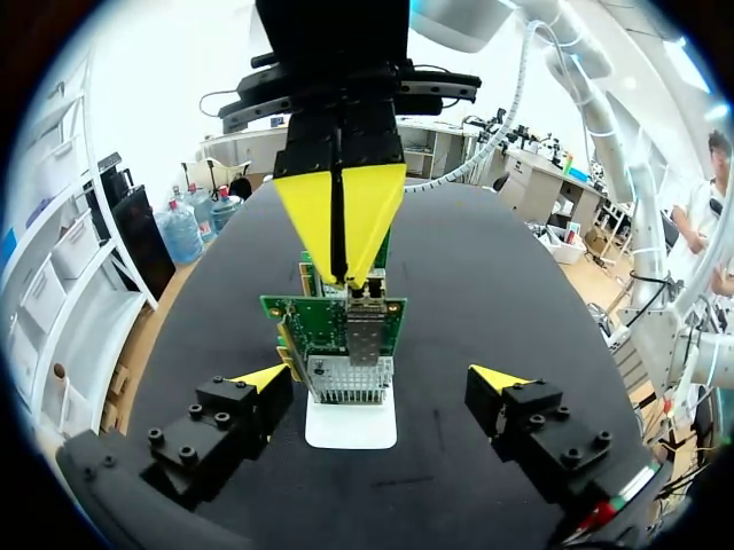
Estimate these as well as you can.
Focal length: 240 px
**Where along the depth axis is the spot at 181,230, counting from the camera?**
about 126 centimeters

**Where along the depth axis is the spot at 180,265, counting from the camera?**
about 138 centimeters

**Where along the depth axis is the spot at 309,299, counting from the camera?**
about 10 centimeters

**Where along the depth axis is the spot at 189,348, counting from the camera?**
about 22 centimeters

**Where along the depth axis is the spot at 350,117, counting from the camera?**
about 9 centimeters

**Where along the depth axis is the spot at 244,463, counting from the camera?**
about 14 centimeters

